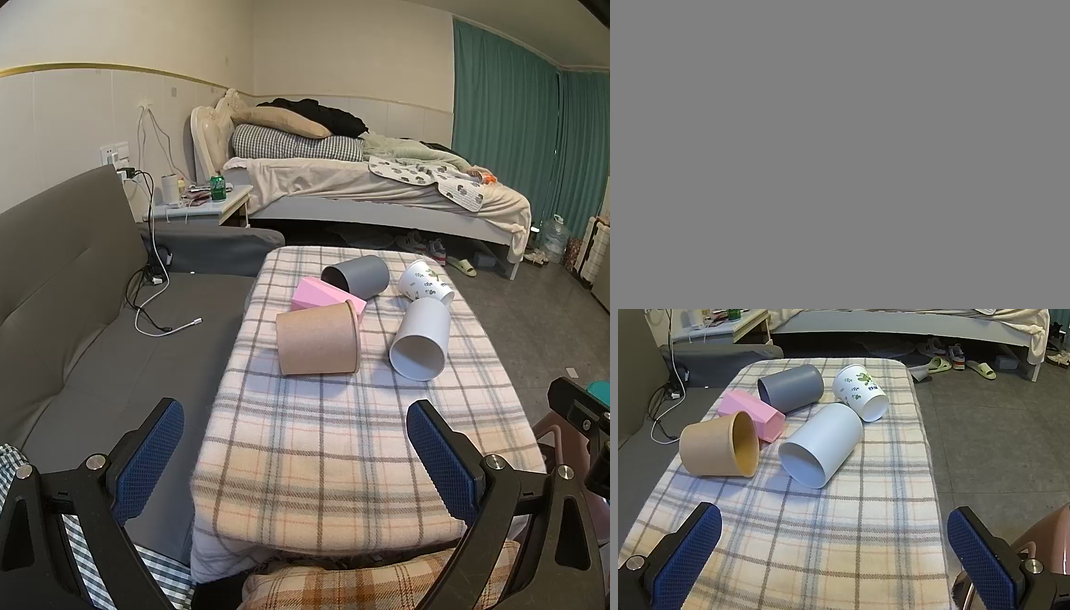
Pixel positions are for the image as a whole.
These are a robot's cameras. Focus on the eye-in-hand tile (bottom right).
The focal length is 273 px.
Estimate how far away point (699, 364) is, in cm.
96.7
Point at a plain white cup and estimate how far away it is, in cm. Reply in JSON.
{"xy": [821, 443], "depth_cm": 30.8}
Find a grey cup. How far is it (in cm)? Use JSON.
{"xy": [791, 394], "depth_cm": 43.9}
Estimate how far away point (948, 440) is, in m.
1.132
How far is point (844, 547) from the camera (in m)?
0.267
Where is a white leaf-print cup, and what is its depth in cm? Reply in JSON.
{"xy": [860, 392], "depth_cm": 41.4}
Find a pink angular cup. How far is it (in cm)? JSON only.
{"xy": [752, 414], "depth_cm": 38.6}
